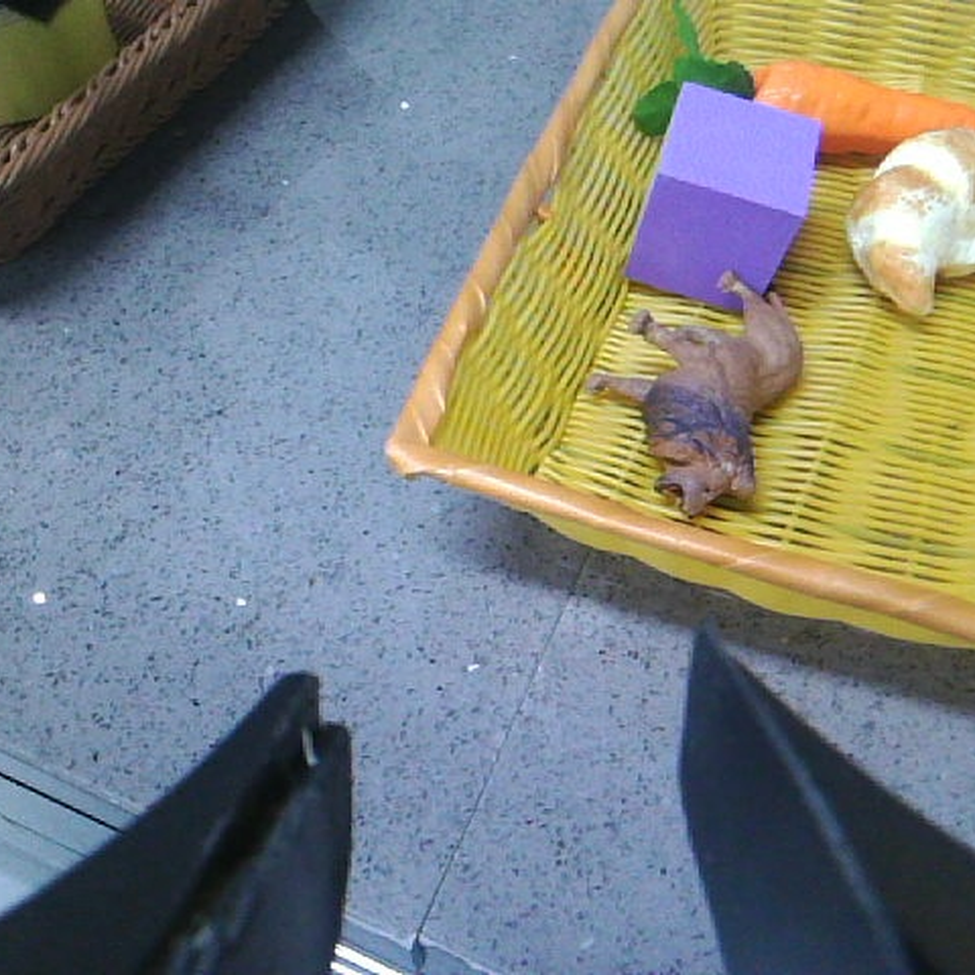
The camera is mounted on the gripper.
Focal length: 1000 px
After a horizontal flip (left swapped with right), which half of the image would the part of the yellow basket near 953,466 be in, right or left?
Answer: left
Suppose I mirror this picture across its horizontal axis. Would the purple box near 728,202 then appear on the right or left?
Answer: right
